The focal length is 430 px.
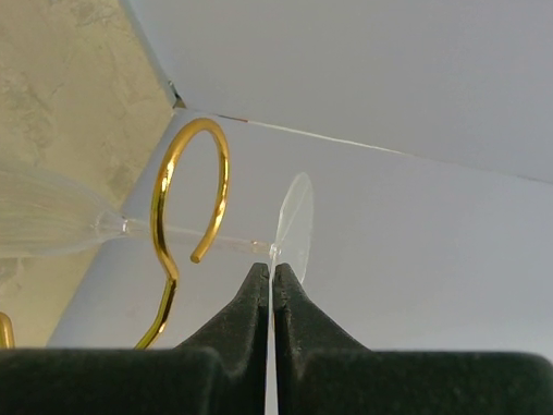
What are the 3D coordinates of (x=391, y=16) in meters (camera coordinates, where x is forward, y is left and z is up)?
(0.442, -0.118, 0.196)

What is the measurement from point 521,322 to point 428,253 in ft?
0.444

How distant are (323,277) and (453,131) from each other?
0.257 m

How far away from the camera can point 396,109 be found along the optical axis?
564 mm

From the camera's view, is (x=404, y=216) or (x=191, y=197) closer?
(x=404, y=216)

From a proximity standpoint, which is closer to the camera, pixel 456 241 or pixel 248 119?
pixel 456 241

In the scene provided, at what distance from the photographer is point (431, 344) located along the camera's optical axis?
20.09 inches

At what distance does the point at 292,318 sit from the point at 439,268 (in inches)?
19.99

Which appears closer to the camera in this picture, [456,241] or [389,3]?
[389,3]

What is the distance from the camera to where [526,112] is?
49.8 centimetres

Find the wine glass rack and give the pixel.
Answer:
(191, 185)

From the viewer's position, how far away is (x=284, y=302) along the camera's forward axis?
10.1 centimetres

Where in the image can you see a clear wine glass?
(294, 223)

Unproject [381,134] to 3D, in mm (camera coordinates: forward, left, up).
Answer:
(617, -151, 104)

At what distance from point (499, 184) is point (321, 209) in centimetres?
25.0

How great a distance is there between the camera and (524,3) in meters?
0.387

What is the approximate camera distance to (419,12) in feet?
1.400

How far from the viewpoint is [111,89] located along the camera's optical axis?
20.68 inches

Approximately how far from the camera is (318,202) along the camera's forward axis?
618 mm
